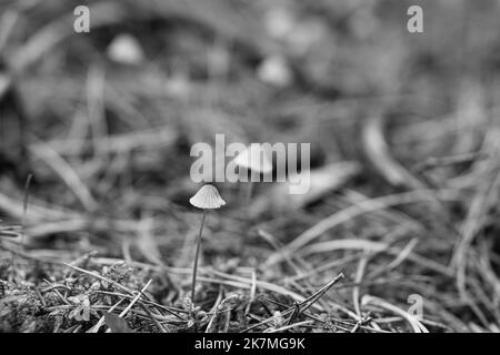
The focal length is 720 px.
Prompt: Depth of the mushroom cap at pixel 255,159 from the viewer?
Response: 0.34 meters.

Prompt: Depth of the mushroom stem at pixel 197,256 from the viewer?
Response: 0.27 meters.

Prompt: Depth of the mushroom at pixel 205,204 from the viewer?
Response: 0.28 meters.

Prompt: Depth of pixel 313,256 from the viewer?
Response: 0.36 meters.

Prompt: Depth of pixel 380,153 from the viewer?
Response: 0.43 meters.

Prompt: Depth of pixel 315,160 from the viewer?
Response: 0.44 meters.

